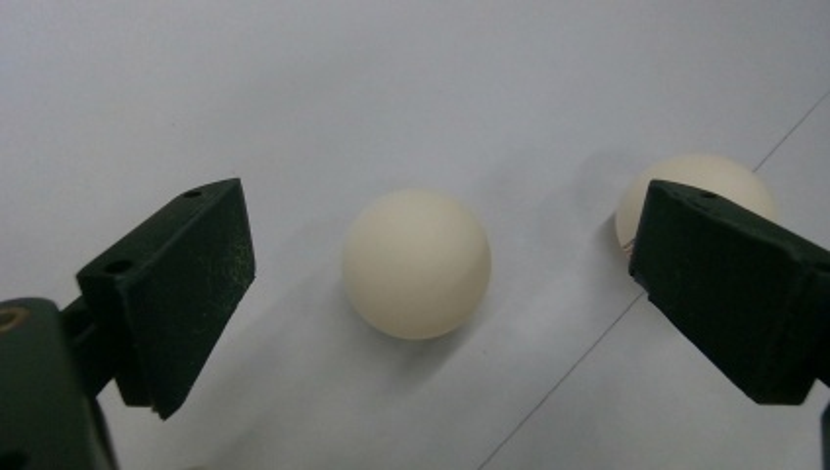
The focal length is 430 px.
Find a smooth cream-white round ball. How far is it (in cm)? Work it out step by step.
Location: (415, 251)
Edges: (343, 264), (490, 264)
Span in the image = 490 − 343 = 147 px
True span ≈ 3.7 cm
Depth = focal length × true span / span in the image = 430 × 3.7 / 147 = 10.8 cm
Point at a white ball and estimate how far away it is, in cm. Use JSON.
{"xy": [713, 173], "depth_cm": 11.3}
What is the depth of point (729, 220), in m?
0.072
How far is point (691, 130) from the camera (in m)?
0.166
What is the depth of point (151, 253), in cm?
6.4
